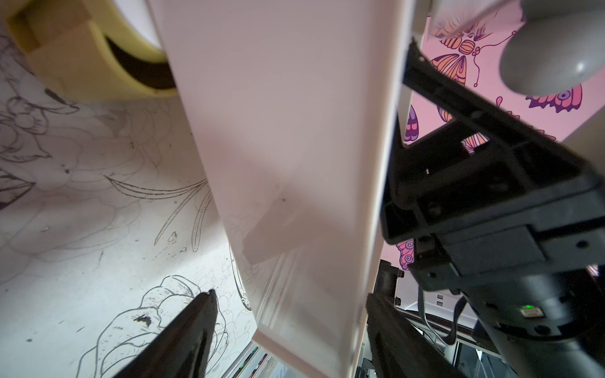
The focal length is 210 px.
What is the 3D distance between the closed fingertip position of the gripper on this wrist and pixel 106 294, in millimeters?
103

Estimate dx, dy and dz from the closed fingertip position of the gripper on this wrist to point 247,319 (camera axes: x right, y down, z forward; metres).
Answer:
(-0.051, 0.087, 0.138)

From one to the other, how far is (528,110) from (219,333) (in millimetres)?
770

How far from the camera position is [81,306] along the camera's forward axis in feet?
0.347

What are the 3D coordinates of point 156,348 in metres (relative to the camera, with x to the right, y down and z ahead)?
(-0.041, 0.046, 0.063)

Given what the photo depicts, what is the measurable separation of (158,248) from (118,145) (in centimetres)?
6.3

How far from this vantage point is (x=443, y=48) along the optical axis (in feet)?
1.869

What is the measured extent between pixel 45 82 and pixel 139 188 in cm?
5.6

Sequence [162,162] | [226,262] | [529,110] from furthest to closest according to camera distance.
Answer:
[529,110], [226,262], [162,162]

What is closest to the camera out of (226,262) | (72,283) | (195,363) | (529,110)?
(195,363)

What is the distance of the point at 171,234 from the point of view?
0.468 feet

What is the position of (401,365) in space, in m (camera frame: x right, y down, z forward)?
(0.039, 0.061, 0.076)

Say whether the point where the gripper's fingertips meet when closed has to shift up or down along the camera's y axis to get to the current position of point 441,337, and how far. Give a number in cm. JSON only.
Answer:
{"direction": "down", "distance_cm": 19.6}

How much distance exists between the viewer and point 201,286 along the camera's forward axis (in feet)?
0.560

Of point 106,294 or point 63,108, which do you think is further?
point 106,294

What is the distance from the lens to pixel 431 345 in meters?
0.067

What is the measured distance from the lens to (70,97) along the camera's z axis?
0.292 feet

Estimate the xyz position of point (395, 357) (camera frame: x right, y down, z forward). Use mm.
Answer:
(39, 61, 80)

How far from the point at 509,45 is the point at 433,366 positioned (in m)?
0.097

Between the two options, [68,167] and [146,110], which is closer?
[68,167]

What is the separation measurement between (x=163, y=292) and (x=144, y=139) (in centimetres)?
9.5

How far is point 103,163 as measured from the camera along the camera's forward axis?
0.106 meters

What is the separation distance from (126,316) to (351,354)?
0.132 m

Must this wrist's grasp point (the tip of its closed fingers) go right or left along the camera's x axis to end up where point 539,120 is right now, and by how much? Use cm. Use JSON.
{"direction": "right", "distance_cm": 58.8}

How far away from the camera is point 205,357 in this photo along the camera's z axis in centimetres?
8.6

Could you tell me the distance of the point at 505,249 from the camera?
0.251 feet

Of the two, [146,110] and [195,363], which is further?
[146,110]
